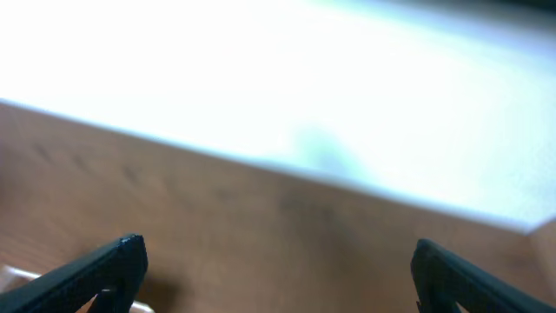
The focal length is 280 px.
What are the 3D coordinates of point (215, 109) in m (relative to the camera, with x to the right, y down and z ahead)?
(-0.115, -0.088, 0.538)

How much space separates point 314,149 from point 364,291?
0.908 feet

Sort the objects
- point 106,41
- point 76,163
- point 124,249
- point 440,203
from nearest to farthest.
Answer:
1. point 124,249
2. point 106,41
3. point 76,163
4. point 440,203

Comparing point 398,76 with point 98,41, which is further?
point 98,41

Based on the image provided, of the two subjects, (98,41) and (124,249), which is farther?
(98,41)

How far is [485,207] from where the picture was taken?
619 mm

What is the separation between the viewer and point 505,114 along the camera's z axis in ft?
1.463

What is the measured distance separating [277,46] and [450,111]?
0.302 metres

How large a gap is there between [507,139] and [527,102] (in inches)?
3.06

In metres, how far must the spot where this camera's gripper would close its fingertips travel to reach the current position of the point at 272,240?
0.461

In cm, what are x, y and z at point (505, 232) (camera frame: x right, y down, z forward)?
(51.4, 17.3, 62.4)

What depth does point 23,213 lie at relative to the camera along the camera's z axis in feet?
1.659

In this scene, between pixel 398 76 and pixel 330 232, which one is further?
pixel 330 232

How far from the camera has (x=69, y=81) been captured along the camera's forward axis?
56.7 cm

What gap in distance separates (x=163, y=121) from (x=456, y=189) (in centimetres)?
63.9

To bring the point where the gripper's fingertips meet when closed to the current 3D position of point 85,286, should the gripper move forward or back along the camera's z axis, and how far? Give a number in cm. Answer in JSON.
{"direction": "back", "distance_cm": 2.7}

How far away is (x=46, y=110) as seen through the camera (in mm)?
663

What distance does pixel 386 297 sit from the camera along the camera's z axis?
0.494 m

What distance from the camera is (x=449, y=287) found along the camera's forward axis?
0.247ft

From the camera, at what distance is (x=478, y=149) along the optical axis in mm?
507

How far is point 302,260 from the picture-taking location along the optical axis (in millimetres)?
520

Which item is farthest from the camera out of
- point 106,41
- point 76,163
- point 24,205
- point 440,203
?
point 440,203

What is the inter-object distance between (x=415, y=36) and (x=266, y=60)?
21.8cm

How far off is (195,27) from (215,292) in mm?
424

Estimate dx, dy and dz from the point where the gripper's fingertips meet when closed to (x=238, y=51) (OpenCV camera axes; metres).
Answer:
(-0.058, -0.199, 0.350)

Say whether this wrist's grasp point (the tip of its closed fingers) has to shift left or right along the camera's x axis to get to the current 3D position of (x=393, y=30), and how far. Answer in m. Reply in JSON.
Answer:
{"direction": "right", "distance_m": 0.164}

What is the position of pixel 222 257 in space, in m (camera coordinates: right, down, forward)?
(-0.094, 0.183, 0.504)
